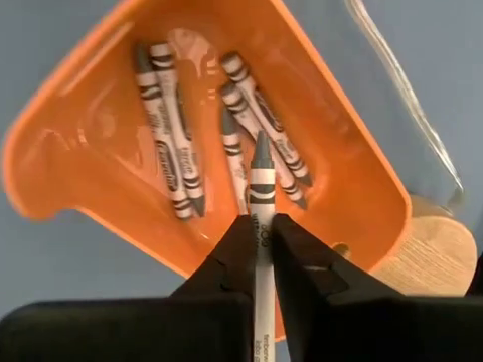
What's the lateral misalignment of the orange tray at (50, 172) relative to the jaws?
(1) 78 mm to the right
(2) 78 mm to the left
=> 2
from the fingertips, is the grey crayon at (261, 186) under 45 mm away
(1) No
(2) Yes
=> 2
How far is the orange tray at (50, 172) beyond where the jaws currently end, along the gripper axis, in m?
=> 0.018 m
